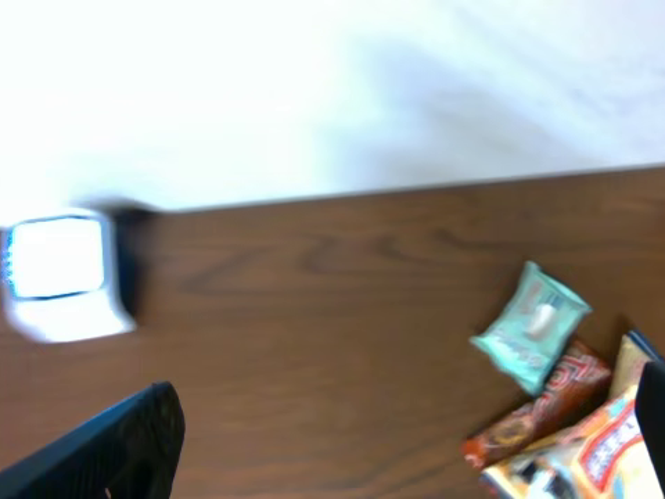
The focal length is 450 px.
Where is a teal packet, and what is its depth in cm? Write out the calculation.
Position in the image: (521, 341)
Opposite edges: (505, 308), (562, 350)
Size in pixels = √((562 - 505)² + (350 - 308)²) = 71 px
Physical size ≈ 7.5 cm
Depth = focal length · physical size / size in pixels = 450 · 7.5 / 71 = 47.5 cm
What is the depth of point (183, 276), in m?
0.54
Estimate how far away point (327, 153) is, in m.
0.51
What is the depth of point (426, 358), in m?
0.50
